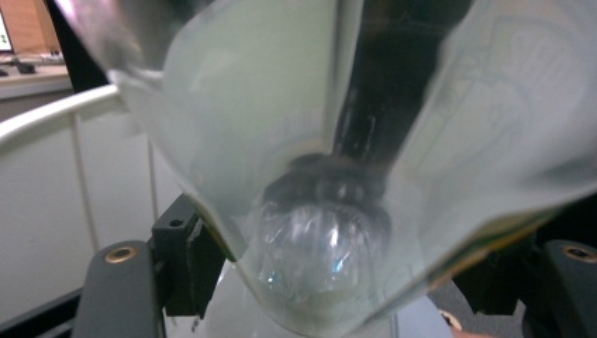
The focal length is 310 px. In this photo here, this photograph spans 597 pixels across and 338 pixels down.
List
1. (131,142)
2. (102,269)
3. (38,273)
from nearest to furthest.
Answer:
(102,269), (38,273), (131,142)

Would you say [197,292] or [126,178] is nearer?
[197,292]

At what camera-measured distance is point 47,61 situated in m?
1.477

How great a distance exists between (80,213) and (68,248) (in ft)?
0.046

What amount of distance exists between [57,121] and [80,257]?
58mm

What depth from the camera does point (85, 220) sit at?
0.394 ft

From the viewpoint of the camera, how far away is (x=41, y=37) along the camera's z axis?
60.82 inches

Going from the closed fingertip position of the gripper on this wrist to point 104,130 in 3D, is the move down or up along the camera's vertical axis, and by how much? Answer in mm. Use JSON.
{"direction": "up", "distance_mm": 21}

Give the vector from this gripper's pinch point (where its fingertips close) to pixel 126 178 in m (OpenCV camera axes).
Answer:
(-0.086, -0.002, 0.021)

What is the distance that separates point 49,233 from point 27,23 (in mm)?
1949

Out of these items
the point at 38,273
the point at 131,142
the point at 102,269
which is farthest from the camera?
the point at 131,142

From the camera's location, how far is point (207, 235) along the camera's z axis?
77 millimetres

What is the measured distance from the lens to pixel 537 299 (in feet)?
0.210

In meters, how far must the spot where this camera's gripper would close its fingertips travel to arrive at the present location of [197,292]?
0.057

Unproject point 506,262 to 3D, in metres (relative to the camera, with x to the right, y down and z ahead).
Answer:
(0.048, 0.022, 0.070)

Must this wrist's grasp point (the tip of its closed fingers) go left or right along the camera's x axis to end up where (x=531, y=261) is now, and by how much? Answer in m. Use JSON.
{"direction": "right", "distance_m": 0.042}

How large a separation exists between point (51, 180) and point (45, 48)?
2021mm

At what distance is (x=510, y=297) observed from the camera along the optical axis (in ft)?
0.236

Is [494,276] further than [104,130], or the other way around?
[104,130]

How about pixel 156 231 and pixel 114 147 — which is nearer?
pixel 156 231

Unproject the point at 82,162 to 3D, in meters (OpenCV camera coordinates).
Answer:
(-0.079, -0.002, 0.111)

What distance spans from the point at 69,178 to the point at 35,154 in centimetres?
1.6

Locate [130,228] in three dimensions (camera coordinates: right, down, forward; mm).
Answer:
(-79, 29, 143)

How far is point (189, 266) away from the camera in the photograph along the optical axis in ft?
0.227

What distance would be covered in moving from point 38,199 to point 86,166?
18 mm

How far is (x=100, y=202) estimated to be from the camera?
0.124m

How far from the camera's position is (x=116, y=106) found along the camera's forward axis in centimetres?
11.7
